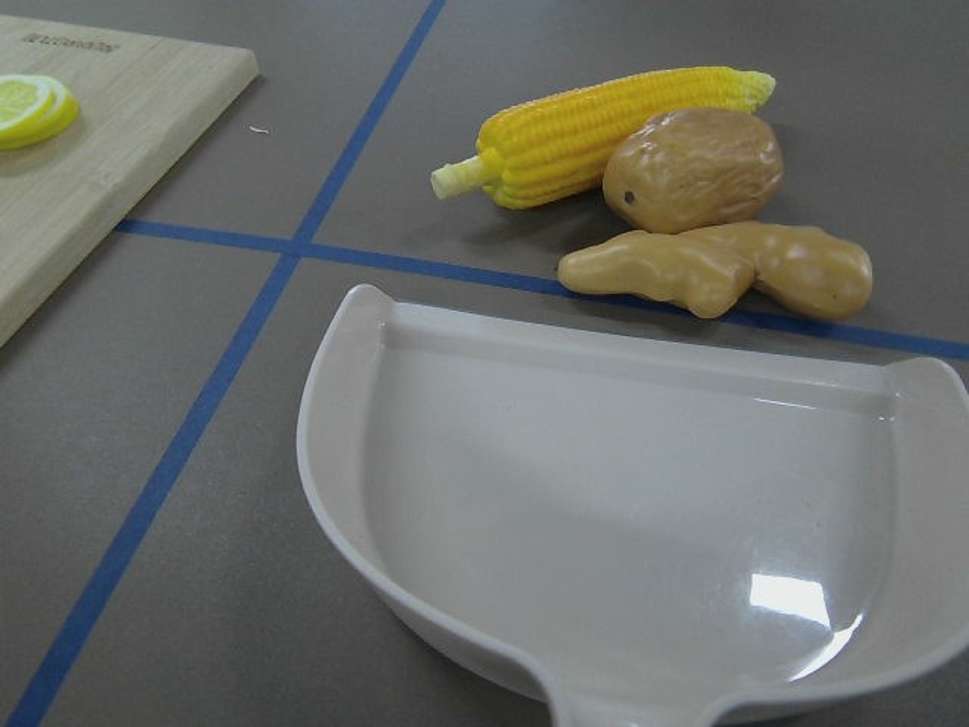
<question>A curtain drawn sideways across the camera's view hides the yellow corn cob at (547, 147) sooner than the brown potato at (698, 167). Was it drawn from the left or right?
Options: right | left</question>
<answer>left</answer>
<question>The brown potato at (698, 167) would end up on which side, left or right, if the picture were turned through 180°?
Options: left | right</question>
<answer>left</answer>
